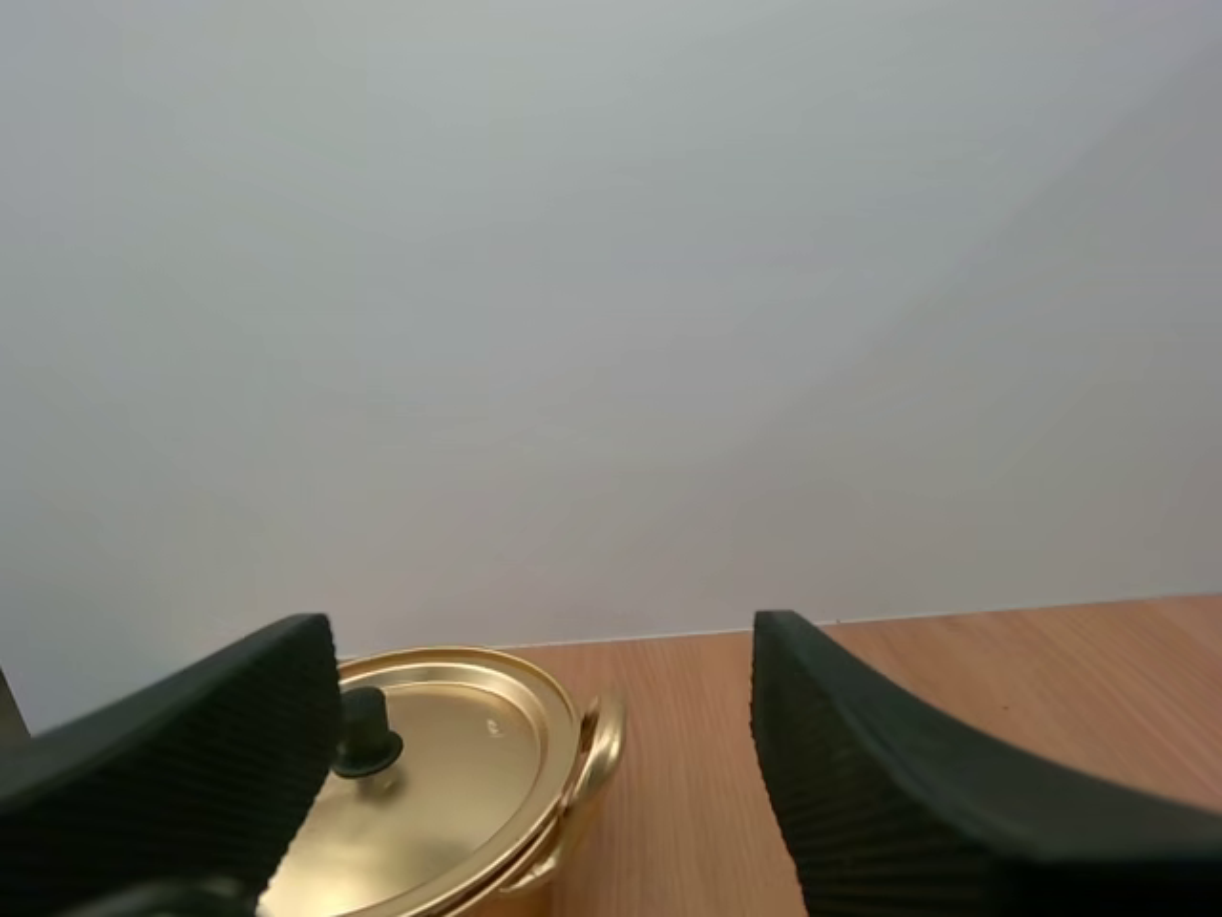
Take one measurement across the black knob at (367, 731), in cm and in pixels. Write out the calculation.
True size: about 3.2 cm
Edge pixels: (367, 688), (367, 774)
Size in the image = 774 - 688 = 86 px
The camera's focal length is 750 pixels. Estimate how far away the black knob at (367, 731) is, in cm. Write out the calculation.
Distance = focal length * true size / size in the image = 750 * 3.2 / 86 = 27.9 cm
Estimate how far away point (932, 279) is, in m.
0.43
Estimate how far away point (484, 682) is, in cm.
34.4
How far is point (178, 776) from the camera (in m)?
0.08
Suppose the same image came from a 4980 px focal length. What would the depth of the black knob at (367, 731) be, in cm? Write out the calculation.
Distance = focal length * true size / size in the image = 4980 * 3.2 / 86 = 185.3 cm
